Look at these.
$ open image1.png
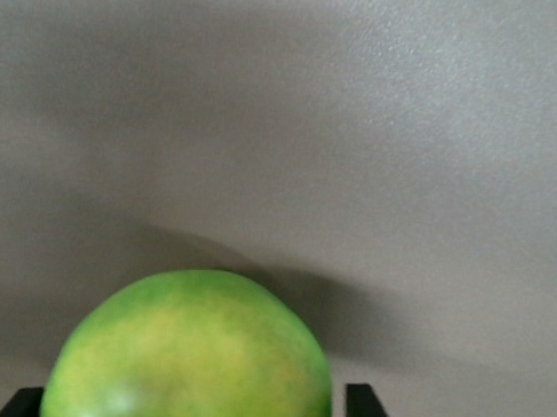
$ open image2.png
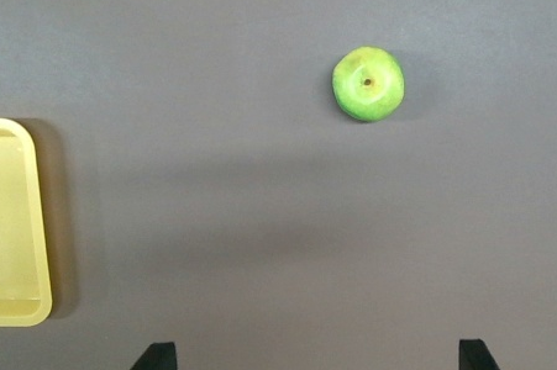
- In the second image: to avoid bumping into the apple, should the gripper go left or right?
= left
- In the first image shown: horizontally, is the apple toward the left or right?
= left
